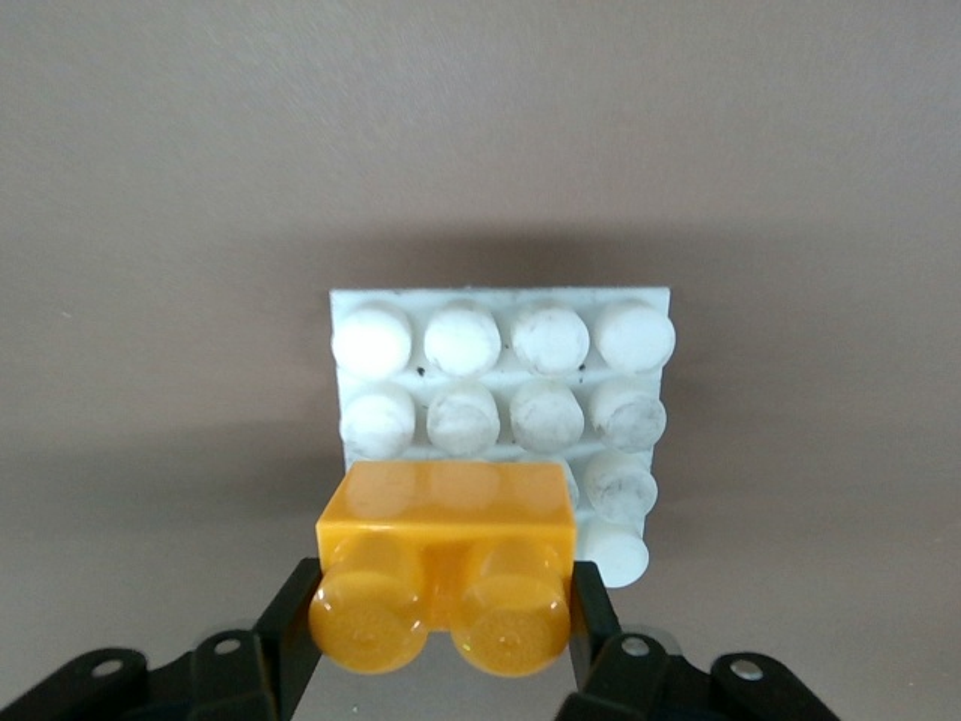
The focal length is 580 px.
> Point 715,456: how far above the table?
About 0 mm.
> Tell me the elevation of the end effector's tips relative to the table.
About 89 mm.
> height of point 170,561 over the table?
About 0 mm.
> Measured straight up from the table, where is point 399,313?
About 17 mm.
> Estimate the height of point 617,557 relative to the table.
About 36 mm.
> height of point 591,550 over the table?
About 36 mm.
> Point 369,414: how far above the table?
About 28 mm.
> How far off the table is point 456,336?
About 27 mm.
